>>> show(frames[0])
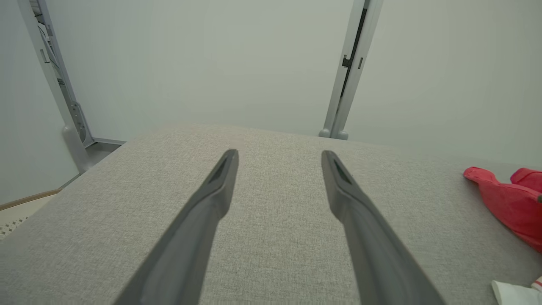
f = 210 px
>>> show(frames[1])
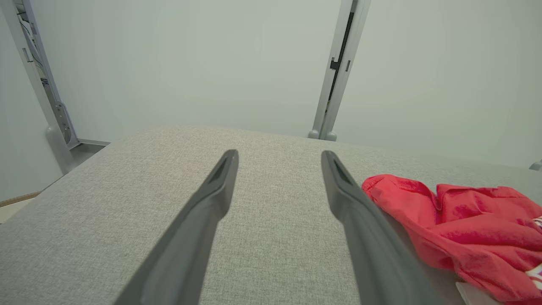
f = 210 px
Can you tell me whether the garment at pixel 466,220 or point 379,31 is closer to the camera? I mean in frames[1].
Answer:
Between point 379,31 and the garment at pixel 466,220, the nearer to the camera turns out to be the garment at pixel 466,220.
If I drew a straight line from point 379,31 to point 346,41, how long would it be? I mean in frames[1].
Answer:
Going straight from point 379,31 to point 346,41 covers 9.7 cm.
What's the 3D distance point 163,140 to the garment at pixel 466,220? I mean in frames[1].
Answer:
As the crow flies, point 163,140 to the garment at pixel 466,220 is 44.9 cm.
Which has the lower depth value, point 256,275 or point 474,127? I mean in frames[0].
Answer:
Weighing point 256,275 against point 474,127 for camera distance, the nearer is point 256,275.
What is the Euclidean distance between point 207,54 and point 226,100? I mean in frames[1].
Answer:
A string stretched from point 207,54 to point 226,100 would measure 16.0 cm.
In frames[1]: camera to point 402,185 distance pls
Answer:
As far as I can tell, point 402,185 is 28.0 cm from the camera.
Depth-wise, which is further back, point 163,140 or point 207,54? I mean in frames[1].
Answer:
Between point 163,140 and point 207,54, the one lying at greater depth is point 207,54.
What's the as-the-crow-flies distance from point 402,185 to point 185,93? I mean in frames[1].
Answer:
Straight-line distance, point 402,185 to point 185,93: 69.4 cm.
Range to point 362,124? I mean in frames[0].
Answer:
The camera is separated from point 362,124 by 75.4 cm.
